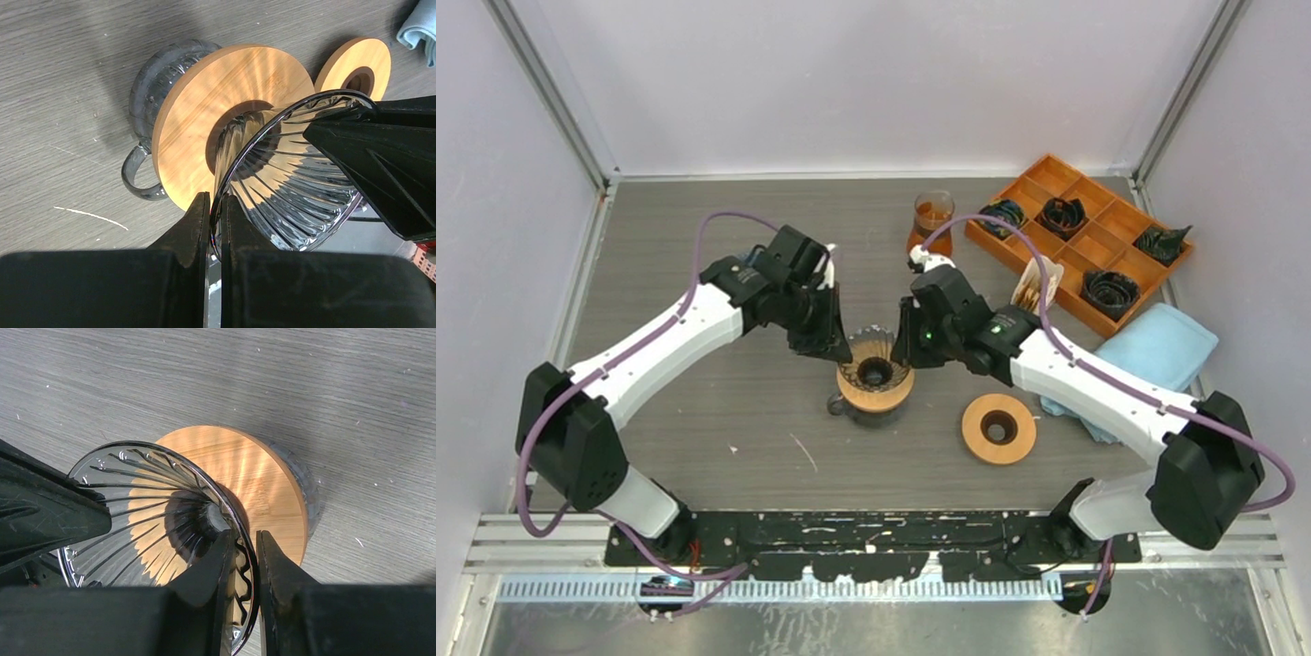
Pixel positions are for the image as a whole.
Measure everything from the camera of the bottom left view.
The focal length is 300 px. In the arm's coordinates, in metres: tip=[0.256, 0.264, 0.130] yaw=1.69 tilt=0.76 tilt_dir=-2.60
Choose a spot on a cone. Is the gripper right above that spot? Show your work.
Cone: pixel (147, 510)
Going straight down, the gripper lands at: (260, 525)
Offset right in the picture ≈ -0.066 m
Offset up in the picture ≈ 0.006 m
Picture right, in the arm's axes = (cos(yaw), sin(yaw)) = (cos(1.69), sin(1.69)) = (-0.119, 0.993)
Picture up, in the arm's axes = (-sin(yaw), cos(yaw)) = (-0.993, -0.119)
Move = offset right × picture right + offset up × picture up = -0.066 × (-0.119, 0.993) + 0.006 × (-0.993, -0.119) = (0.002, -0.066) m
Target = tip + move = (0.256, 0.264) + (0.002, -0.066) = (0.258, 0.198) m
Length of the move = √(0.002² + (-0.066)²) = 0.066 m
Lined up (within 0.02 m)? 0.066 ≥ 0.02, so no
